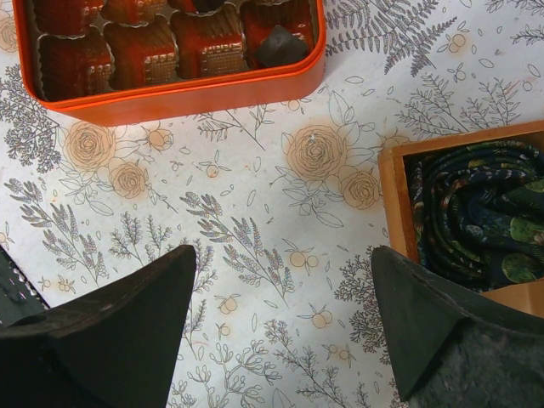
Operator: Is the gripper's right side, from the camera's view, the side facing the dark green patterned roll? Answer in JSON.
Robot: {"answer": "yes"}
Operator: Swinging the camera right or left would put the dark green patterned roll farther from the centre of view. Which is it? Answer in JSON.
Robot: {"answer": "left"}
